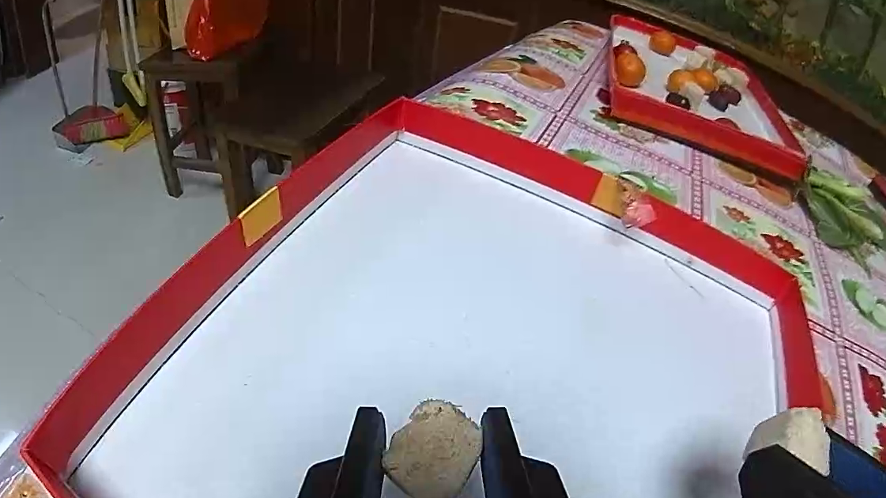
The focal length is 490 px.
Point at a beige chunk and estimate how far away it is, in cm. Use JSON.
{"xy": [435, 450], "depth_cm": 11.1}
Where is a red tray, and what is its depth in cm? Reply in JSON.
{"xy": [636, 104], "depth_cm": 37.2}
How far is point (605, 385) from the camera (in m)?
0.190
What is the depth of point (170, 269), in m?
1.230
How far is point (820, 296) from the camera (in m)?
0.262
